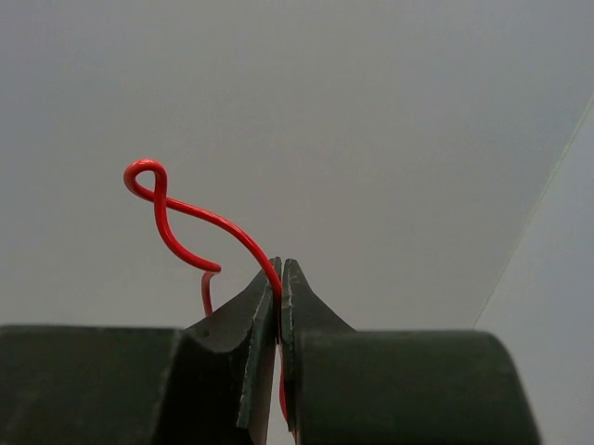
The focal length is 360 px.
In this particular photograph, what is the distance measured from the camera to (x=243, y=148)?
339 millimetres

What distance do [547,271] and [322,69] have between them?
10.30 inches

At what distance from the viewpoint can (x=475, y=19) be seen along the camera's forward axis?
0.936ft

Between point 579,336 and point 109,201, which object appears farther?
point 109,201

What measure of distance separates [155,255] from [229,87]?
0.188m

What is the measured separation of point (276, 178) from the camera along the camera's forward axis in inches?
13.61

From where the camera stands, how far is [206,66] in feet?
1.033

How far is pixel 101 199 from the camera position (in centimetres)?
36.6

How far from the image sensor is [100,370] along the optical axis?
3.2cm

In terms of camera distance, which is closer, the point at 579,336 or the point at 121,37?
the point at 579,336

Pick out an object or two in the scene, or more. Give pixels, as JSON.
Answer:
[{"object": "red cable", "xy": [161, 211]}]

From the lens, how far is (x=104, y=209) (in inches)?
14.54

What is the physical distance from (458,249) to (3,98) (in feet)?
1.500

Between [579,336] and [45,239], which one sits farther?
[45,239]

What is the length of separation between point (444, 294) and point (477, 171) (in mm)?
128

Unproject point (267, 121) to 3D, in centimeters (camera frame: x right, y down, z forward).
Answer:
(-2.7, -9.6, 32.8)

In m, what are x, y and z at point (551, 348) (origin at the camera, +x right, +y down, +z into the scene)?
(0.200, 0.095, 0.283)

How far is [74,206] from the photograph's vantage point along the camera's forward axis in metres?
0.370
